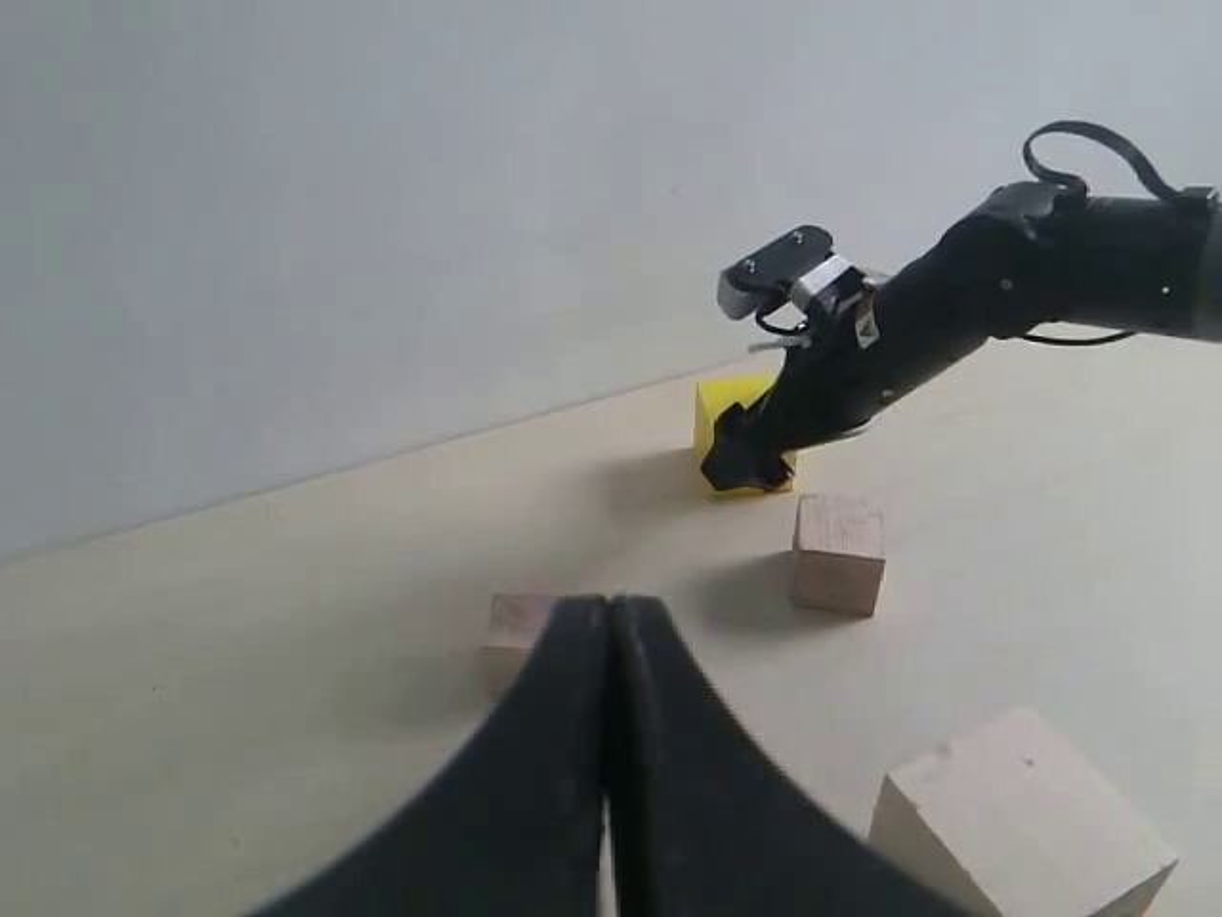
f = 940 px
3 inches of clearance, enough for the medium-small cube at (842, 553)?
yes
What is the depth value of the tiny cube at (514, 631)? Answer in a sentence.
In camera coordinates, the tiny cube at (514, 631) has a depth of 20.1 inches.
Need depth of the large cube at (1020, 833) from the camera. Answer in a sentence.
The large cube at (1020, 833) lies at roughly 14.7 inches from the camera.
